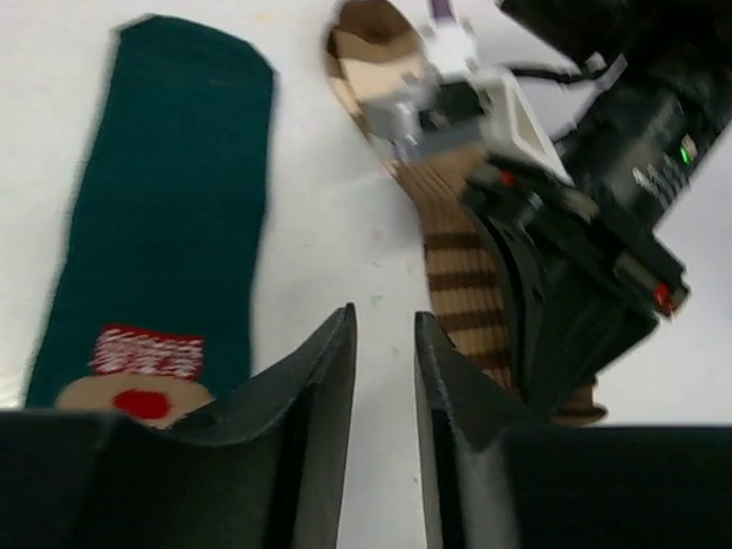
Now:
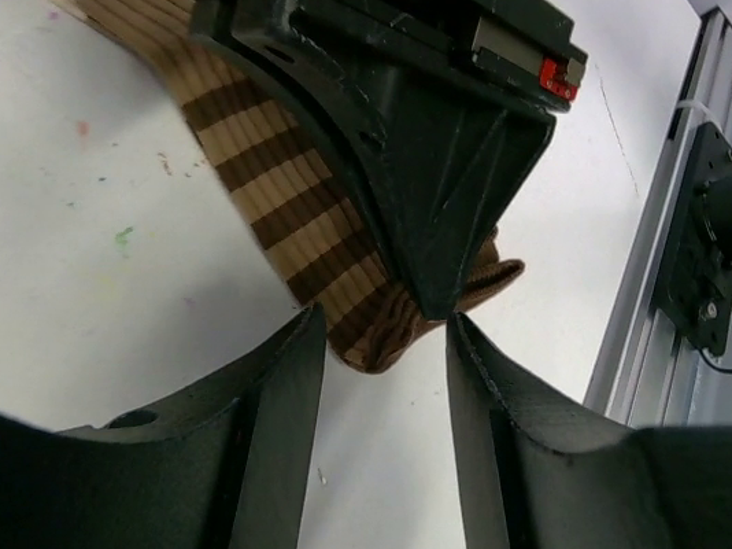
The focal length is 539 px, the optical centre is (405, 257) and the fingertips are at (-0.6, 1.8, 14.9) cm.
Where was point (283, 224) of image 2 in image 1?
[454, 323]
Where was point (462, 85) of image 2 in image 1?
[603, 283]
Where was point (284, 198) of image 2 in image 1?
[462, 308]
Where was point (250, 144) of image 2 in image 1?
[459, 270]
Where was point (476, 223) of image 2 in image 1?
[582, 369]
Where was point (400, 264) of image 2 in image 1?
[524, 375]
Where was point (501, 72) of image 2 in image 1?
[629, 283]
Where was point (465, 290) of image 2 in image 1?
[559, 411]
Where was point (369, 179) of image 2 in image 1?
[526, 316]
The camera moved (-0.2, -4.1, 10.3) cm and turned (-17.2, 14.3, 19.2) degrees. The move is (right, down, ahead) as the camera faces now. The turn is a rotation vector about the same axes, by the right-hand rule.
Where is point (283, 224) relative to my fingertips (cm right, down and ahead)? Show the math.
In image 1: (454, 323)
Lens distortion: small
With the camera's turn undone = (454, 323) rotated by (17.2, -14.3, -19.2) degrees = (312, 165)
Shift in y = 165 - 224 = -59 px
Pixels from centre = 165 - 257 = -92 px
Depth = (focal length * move down - pixels from centre * move ahead) / shift = (539 * (-4.1) - (-92) * 10.3) / (-59) = (-2209.9 - (-947.6)) / (-59) = -1262.3 / (-59) = 21.4 cm
Right of the camera = (x - centre x) * depth / focal length = (283 - 405) * 21.4 / 539 = -4.8 cm
Down from the camera = (y - centre y) * depth / focal length = (224 - 257) * 21.4 / 539 = -1.3 cm
Offset = (right, down, depth) - fingertips = (-4.8, -1.3, 21.4) - (-0.6, 1.8, 14.9) = (-4.2, -3.1, 6.5) cm
Would the fingertips close on that exact spot? no
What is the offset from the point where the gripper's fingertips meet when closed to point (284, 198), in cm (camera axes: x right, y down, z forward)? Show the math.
In image 1: (462, 308)
Lens distortion: small
With the camera's turn undone = (462, 308) rotated by (17.2, -14.3, -19.2) degrees = (314, 147)
Shift in y = 147 - 198 = -51 px
Pixels from centre = 147 - 257 = -110 px
Depth = (focal length * move down - pixels from centre * move ahead) / shift = (539 * (-4.1) - (-110) * 10.3) / (-51) = (-2209.9 - (-1133)) / (-51) = -1076.9 / (-51) = 21.1 cm
Right of the camera = (x - centre x) * depth / focal length = (284 - 405) * 21.1 / 539 = -4.7 cm
Down from the camera = (y - centre y) * depth / focal length = (198 - 257) * 21.1 / 539 = -2.3 cm
Offset = (right, down, depth) - fingertips = (-4.7, -2.3, 21.1) - (-0.6, 1.8, 14.9) = (-4.1, -4.1, 6.2) cm
Would the fingertips close on that exact spot? no
